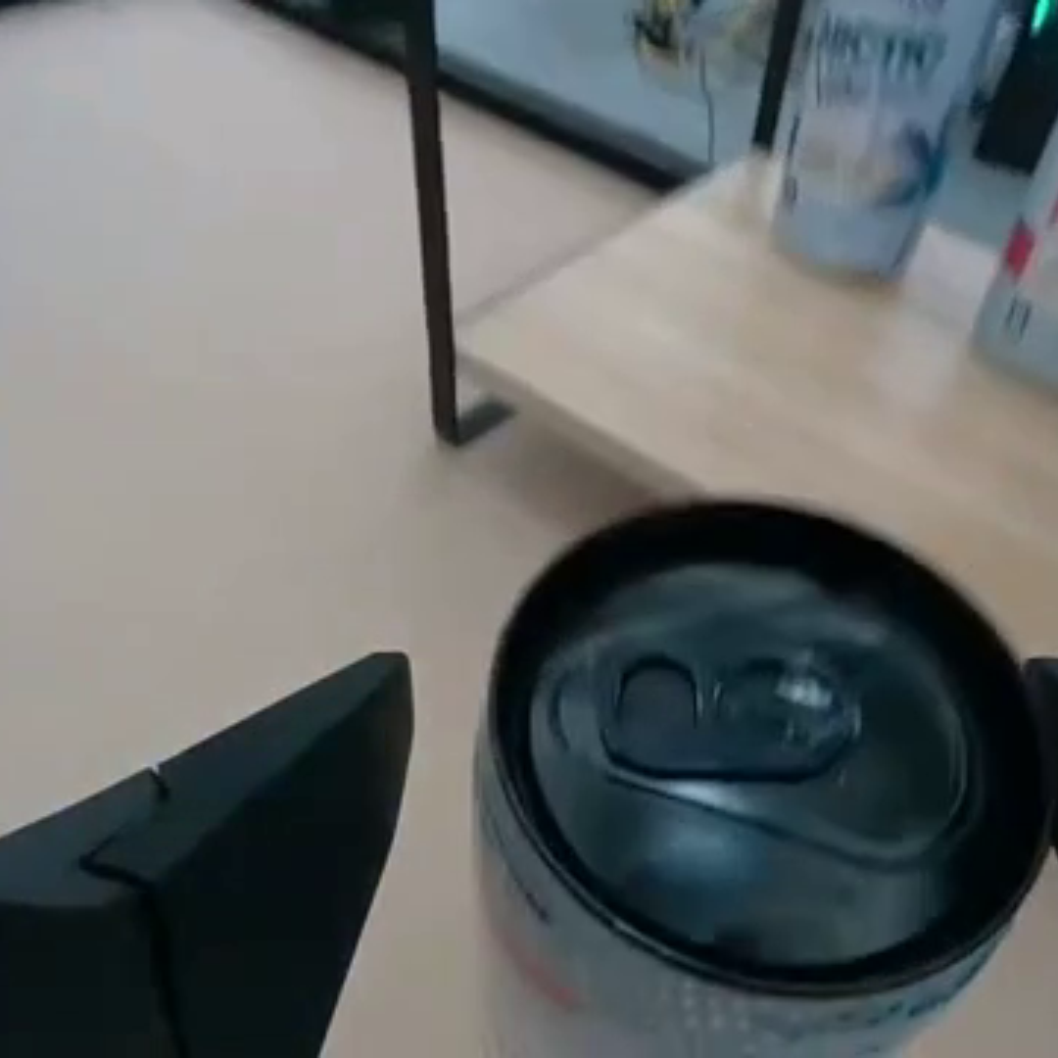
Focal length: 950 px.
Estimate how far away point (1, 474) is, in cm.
31.8
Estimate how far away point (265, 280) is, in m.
0.42
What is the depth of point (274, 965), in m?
0.07
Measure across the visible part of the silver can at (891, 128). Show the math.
Physical size: about 5.2 cm
Endpoints: (798, 98), (943, 145)
Apparent size = sqrt((943 - 798)^2 + (145 - 98)^2) = 152 px
